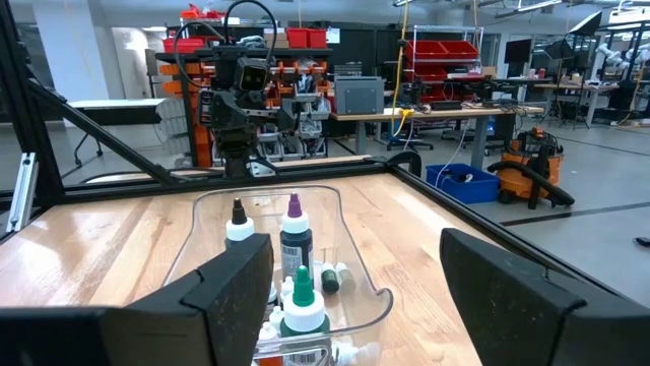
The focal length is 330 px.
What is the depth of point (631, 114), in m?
4.47
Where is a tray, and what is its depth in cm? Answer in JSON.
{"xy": [358, 308], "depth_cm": 35.6}
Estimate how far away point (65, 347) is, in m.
0.04
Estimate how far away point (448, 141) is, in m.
4.23
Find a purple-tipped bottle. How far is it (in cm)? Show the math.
Pixel: (297, 242)
Endpoints: (280, 240), (312, 239)
Span in pixels = √((312 − 280)² + (240 − 239)²) = 32 px
Actual span ≈ 2.7 cm
Distance from the camera = focal length × actual span ÷ span in pixels = 330 × 2.7 ÷ 32 = 27.8 cm
